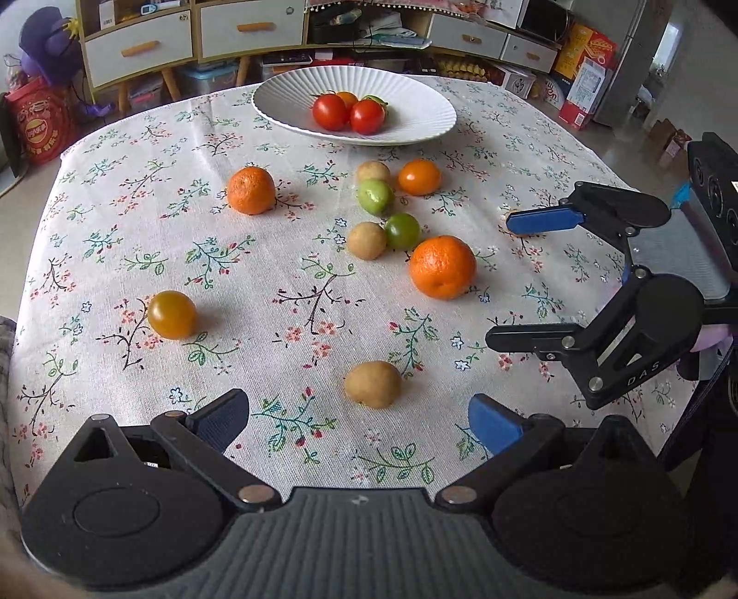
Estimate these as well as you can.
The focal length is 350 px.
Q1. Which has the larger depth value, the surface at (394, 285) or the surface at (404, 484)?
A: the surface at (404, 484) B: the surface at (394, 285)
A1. B

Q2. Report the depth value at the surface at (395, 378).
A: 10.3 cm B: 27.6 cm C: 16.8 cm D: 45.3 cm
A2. C

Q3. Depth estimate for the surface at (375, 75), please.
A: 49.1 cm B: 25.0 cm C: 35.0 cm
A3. C

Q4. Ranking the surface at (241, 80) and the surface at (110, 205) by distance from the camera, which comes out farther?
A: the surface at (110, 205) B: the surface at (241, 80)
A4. B

